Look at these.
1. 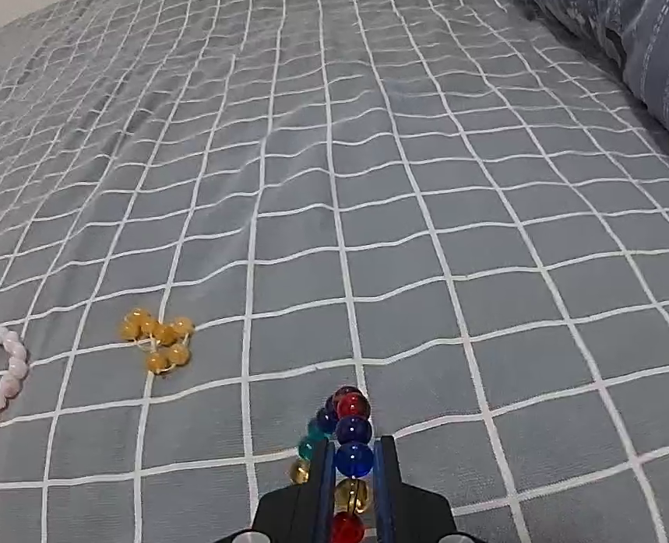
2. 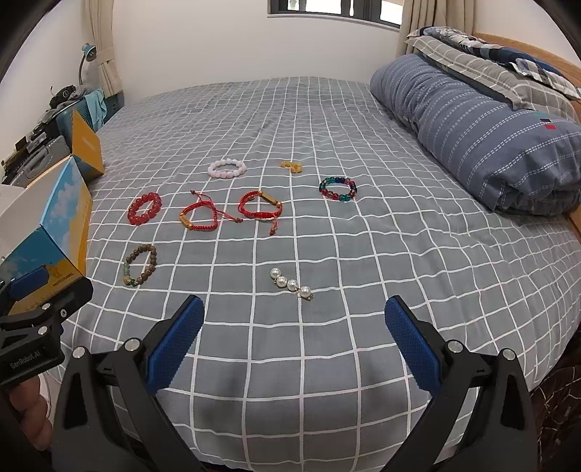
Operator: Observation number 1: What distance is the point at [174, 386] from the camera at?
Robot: ~20.5 cm
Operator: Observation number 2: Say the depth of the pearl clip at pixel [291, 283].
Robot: ~22.9 cm
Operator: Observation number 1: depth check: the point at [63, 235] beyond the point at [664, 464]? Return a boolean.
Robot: true
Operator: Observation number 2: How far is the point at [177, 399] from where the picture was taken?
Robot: ~13.6 cm
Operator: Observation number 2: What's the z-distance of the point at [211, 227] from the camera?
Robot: ~27.9 cm
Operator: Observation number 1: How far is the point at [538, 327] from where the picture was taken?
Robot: ~19.8 cm
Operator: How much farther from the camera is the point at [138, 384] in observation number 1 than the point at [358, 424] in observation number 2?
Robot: 7.7 cm
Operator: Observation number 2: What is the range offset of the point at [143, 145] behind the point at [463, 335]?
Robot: ~37.4 cm
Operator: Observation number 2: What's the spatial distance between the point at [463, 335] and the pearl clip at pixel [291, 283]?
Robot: ~20.4 cm
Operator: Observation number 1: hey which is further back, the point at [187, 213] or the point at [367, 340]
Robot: the point at [187, 213]
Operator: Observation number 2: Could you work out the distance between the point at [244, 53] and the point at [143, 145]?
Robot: ~75.0 cm
